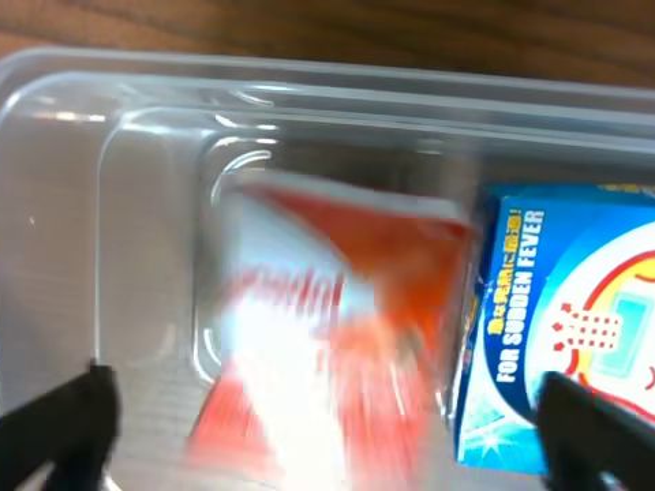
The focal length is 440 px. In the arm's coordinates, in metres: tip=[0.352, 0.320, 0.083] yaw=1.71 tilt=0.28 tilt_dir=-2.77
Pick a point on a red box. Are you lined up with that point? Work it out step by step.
Red box: at (330, 328)
Going straight down, the gripper lands at: (337, 321)
Gap right in the image ≈ -0.002 m
Gap up in the image ≈ -0.002 m
Image right, in the arm's axes = (cos(yaw), sin(yaw)) = (cos(1.71), sin(1.71)) = (-0.139, 0.990)
Image up, in the arm's axes = (-sin(yaw), cos(yaw)) = (-0.990, -0.139)
Move = gap right × image right + gap up × image up = -0.002 × (-0.139, 0.990) + (-0.002) × (-0.990, -0.139) = (0.002, -0.002) m
New position = tip + move = (0.352, 0.320) + (0.002, -0.002) = (0.354, 0.318) m
Length of the move = √(0.002² + (-0.002)²) = 0.003 m
Lined up (within 0.02 m)? 0.003 < 0.02, so yes
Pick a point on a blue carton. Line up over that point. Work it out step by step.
Blue carton: at (632, 300)
Going straight down, the gripper lands at: (337, 321)
Gap right in the image ≈ 0.095 m
Gap up in the image ≈ 0.010 m
Image right, in the arm's axes = (cos(yaw), sin(yaw)) = (cos(1.71), sin(1.71)) = (-0.139, 0.990)
Image up, in the arm's axes = (-sin(yaw), cos(yaw)) = (-0.990, -0.139)
Move = gap right × image right + gap up × image up = 0.095 × (-0.139, 0.990) + 0.010 × (-0.990, -0.139) = (-0.023, 0.093) m
New position = tip + move = (0.352, 0.320) + (-0.023, 0.093) = (0.329, 0.413) m
Length of the move = √((-0.023)² + 0.093²) = 0.096 m
Lined up before moving (within 0.02 m)? 0.096 ≥ 0.02, so no
